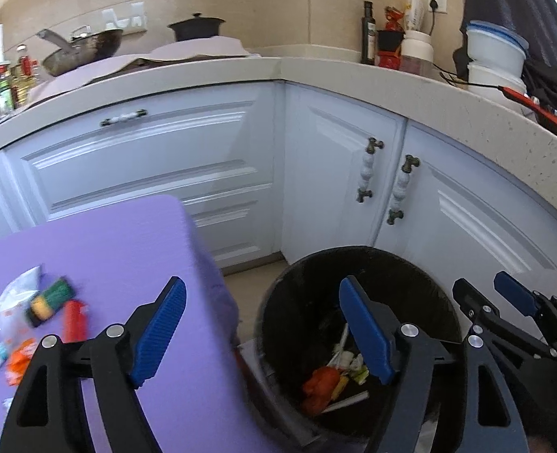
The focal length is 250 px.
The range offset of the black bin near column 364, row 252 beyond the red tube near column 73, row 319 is 21.1 centimetres.
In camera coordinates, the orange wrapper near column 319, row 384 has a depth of 32.3 centimetres.
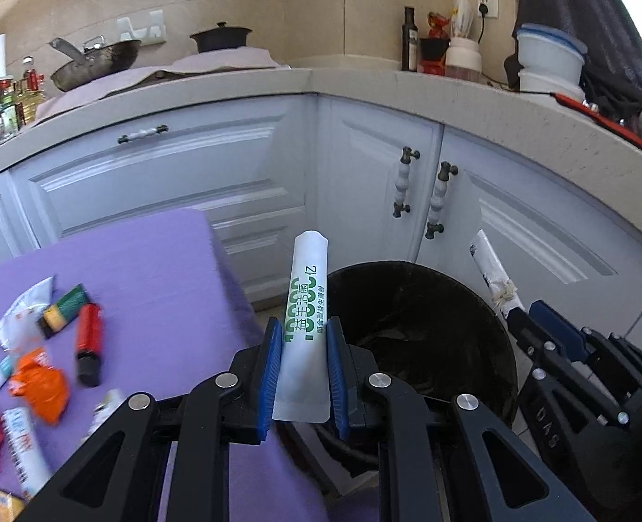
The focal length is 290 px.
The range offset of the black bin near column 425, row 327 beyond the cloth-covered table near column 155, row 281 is 16.9 centimetres.
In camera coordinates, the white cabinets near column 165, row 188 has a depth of 58.6 centimetres.
